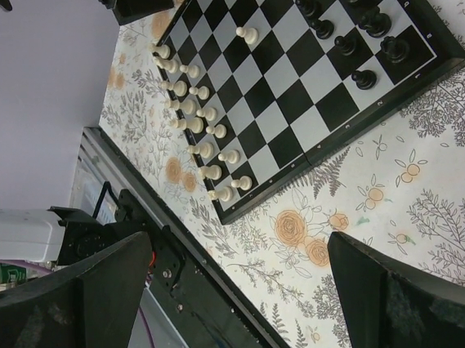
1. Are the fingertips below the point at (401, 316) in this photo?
No.
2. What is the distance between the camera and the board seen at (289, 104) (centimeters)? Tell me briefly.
Somewhere near 31.4 centimeters.
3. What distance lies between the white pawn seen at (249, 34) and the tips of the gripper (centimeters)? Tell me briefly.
About 26.9 centimeters from the white pawn seen at (249, 34).
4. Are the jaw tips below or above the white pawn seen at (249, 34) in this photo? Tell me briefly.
In the photo, the jaw tips are below the white pawn seen at (249, 34).
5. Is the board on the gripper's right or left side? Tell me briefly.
Right!
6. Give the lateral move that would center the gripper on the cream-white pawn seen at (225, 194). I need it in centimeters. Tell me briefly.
Should be 1.6 centimeters left.
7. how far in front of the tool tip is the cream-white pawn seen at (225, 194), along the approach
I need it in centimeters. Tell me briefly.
Roughly 17.0 centimeters ahead of the tips.
